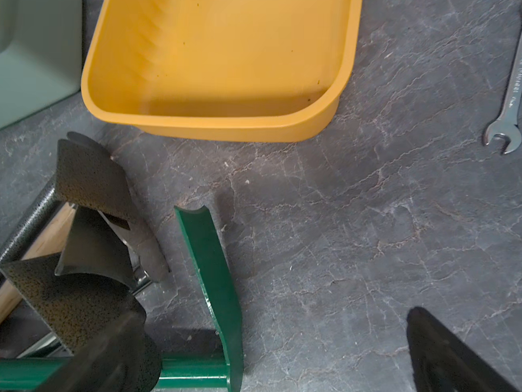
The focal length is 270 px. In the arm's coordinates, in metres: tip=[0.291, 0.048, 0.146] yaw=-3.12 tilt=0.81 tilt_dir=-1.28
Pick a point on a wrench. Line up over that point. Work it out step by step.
Wrench: pixel (503, 128)
Going straight down, the gripper lands at: (317, 299)
Gap right in the image ≈ 0.152 m
Gap up in the image ≈ 0.122 m
Image right, in the arm's axes = (cos(yaw), sin(yaw)) = (cos(-3.12), sin(-3.12)) = (-1.000, -0.022)
Image up, in the arm's axes = (-sin(yaw), cos(yaw)) = (0.022, -1.000)
Move = gap right × image right + gap up × image up = 0.152 × (-1.000, -0.022) + 0.122 × (0.022, -1.000) = (-0.149, -0.125) m
Target = tip + move = (0.291, 0.048) + (-0.149, -0.125) = (0.142, -0.077) m
Length of the move = √((-0.149)² + (-0.125)²) = 0.194 m
Lined up before moving (within 0.02 m)? 0.194 ≥ 0.02, so no
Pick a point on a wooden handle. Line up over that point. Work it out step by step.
Wooden handle: pixel (48, 243)
Going straight down, the gripper lands at: (317, 299)
Gap right in the image ≈ -0.274 m
Gap up in the image ≈ 0.043 m
Image right, in the arm's axes = (cos(yaw), sin(yaw)) = (cos(-3.12), sin(-3.12)) = (-1.000, -0.022)
Image up, in the arm's axes = (-sin(yaw), cos(yaw)) = (0.022, -1.000)
Move = gap right × image right + gap up × image up = -0.274 × (-1.000, -0.022) + 0.043 × (0.022, -1.000) = (0.275, -0.037) m
Target = tip + move = (0.291, 0.048) + (0.275, -0.037) = (0.566, 0.011) m
Length of the move = √(0.275² + (-0.037)²) = 0.277 m
Lined up before moving (within 0.02 m)? 0.277 ≥ 0.02, so no
